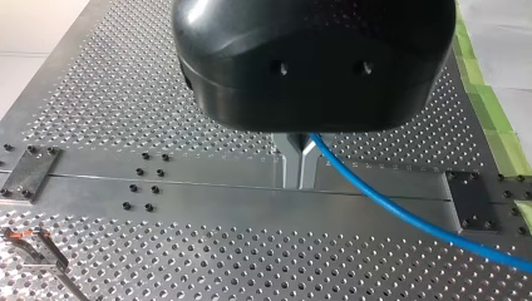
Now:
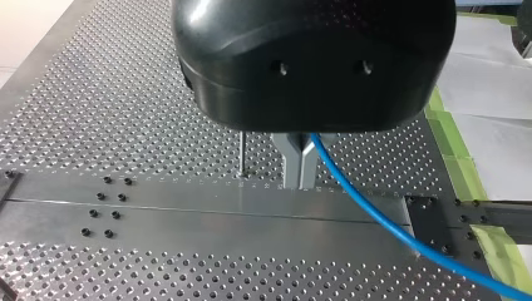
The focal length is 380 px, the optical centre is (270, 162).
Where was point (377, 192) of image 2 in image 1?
[416, 167]
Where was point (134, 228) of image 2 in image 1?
[173, 203]
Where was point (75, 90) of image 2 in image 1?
[110, 69]
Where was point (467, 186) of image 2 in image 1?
[510, 160]
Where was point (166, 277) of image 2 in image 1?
[206, 250]
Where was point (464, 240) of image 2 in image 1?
[509, 215]
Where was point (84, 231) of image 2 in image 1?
[125, 205]
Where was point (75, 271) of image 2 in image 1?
[118, 243]
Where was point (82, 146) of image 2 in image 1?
[119, 123]
